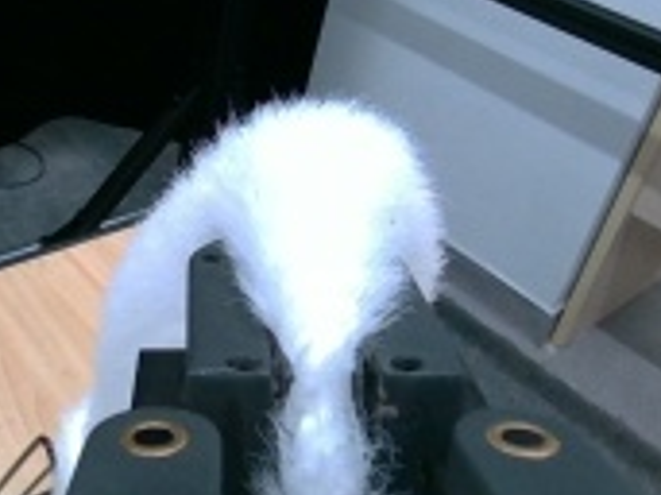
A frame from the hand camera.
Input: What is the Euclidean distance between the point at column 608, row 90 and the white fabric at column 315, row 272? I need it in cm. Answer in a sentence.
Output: A straight line from the point at column 608, row 90 to the white fabric at column 315, row 272 would be 144.2 cm long.
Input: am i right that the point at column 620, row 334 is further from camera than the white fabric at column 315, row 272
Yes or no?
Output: Yes
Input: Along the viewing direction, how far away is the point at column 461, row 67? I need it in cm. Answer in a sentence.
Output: In camera coordinates, the point at column 461, row 67 has a depth of 162.6 cm.
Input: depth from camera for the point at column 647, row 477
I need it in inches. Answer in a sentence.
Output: The range from the camera to the point at column 647, row 477 is 57.6 in.
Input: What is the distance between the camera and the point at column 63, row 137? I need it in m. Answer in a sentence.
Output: The point at column 63, row 137 is at a depth of 1.993 m.
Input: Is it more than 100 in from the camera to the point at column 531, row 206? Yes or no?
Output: No
